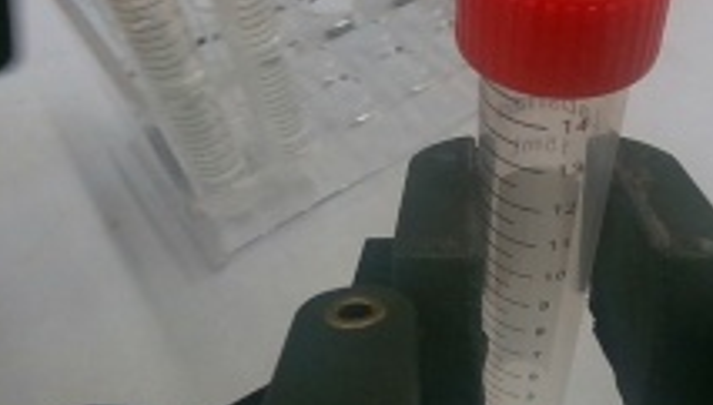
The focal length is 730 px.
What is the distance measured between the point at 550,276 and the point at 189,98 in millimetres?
144

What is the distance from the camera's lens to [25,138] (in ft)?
1.016

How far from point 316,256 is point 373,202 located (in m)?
0.028

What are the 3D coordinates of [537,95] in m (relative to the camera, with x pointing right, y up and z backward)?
(0.017, 0.010, -0.067)

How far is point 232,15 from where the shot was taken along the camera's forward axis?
0.205 meters

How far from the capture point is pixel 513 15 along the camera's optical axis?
62mm

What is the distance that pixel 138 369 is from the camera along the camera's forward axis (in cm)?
23.3

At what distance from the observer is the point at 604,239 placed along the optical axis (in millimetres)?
89

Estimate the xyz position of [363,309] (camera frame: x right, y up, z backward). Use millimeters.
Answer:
(1, -11, -75)

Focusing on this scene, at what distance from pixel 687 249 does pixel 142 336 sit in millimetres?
200

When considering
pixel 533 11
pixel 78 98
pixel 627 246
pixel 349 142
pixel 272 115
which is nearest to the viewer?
pixel 533 11

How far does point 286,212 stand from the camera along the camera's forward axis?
0.840ft

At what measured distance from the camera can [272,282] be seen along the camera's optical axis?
245mm

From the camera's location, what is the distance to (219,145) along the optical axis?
22.2 centimetres

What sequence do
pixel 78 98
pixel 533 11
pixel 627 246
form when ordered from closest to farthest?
pixel 533 11 → pixel 627 246 → pixel 78 98

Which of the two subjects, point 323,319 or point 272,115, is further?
point 272,115

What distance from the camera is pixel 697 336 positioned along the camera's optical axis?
73mm

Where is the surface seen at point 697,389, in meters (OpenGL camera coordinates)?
(0.037, -0.021, -0.075)

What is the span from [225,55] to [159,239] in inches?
3.05

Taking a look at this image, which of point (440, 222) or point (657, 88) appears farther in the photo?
point (657, 88)

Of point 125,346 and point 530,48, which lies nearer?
point 530,48

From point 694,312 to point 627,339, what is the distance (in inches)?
0.43

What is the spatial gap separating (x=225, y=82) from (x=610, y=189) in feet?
0.496
